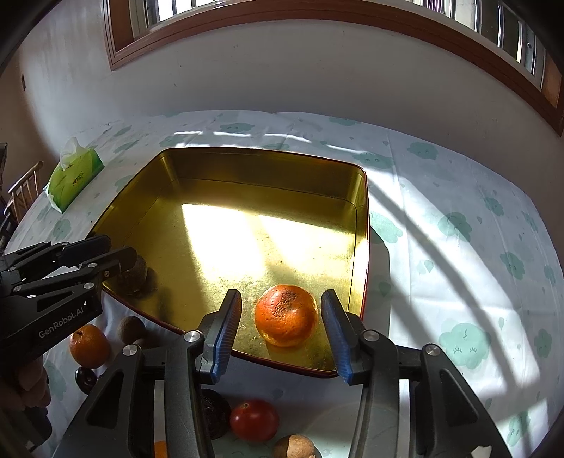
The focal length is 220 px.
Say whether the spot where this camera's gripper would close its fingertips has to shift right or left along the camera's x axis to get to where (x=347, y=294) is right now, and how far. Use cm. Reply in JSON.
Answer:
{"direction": "right", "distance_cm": 5.2}

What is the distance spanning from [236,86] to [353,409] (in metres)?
0.661

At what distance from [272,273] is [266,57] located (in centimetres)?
51.7

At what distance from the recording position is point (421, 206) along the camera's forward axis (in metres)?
0.222

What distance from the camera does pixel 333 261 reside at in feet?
0.597

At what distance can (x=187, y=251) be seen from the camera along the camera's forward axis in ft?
0.632

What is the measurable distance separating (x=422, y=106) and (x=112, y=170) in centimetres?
68.0

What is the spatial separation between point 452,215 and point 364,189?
15.8 cm

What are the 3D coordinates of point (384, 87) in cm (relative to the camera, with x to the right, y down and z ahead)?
(23.8, -34.7, 36.4)

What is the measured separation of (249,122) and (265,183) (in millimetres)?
207

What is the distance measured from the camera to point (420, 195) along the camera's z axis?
234 mm

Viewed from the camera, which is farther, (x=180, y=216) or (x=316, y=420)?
(x=180, y=216)

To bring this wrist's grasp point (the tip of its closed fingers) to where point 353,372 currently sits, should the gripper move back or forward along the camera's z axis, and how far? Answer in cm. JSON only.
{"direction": "back", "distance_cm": 7.3}

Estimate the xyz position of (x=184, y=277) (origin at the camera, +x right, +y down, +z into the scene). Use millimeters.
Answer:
(-84, 33, 176)

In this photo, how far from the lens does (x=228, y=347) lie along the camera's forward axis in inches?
2.95

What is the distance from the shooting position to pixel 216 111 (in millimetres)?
405

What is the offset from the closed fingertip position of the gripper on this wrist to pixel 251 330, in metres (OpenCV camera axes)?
(-0.022, 0.030, 0.019)

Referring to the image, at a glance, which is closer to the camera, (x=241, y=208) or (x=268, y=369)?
(x=268, y=369)

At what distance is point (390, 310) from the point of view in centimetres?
15.3

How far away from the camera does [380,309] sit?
0.154 meters

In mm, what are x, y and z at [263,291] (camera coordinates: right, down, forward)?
(-14, 41, 168)

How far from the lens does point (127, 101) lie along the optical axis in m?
0.563

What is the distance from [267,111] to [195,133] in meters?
0.244

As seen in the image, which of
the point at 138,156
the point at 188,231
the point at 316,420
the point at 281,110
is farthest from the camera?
the point at 281,110

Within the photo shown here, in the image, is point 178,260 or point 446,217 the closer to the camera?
point 178,260

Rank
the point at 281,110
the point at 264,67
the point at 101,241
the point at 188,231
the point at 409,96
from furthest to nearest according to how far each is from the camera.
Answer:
the point at 281,110
the point at 264,67
the point at 409,96
the point at 188,231
the point at 101,241

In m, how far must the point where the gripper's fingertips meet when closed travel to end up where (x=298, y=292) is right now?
0.012
